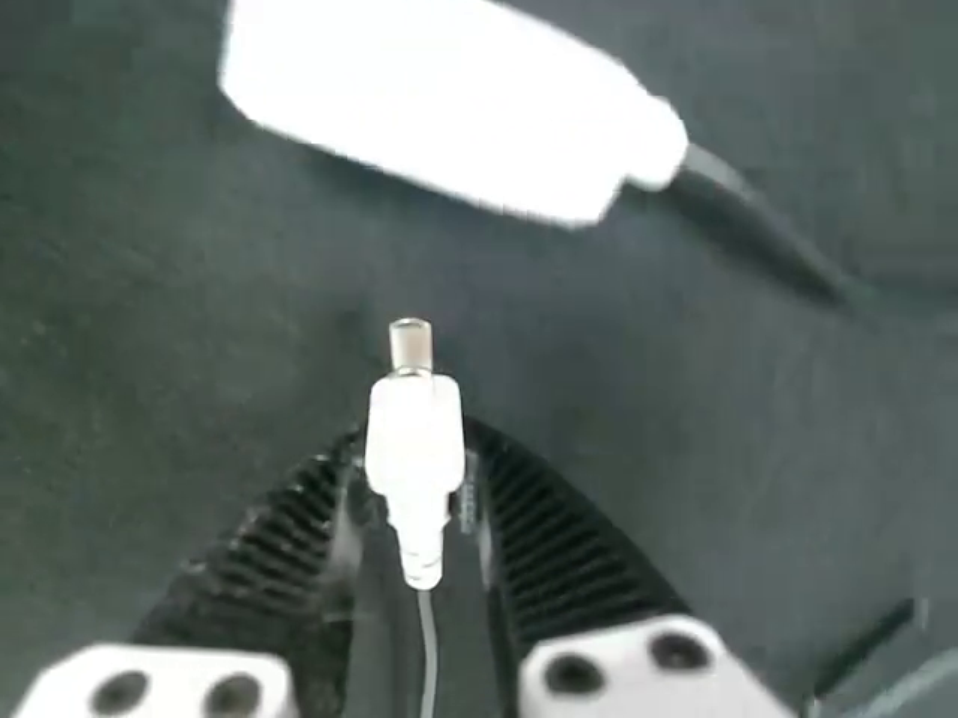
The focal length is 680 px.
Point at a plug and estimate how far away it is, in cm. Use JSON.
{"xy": [412, 434], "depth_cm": 11.3}
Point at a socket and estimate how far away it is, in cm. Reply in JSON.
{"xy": [451, 114], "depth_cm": 9.2}
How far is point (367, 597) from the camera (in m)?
0.164
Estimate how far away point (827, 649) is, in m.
0.171
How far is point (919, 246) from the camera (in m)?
0.122
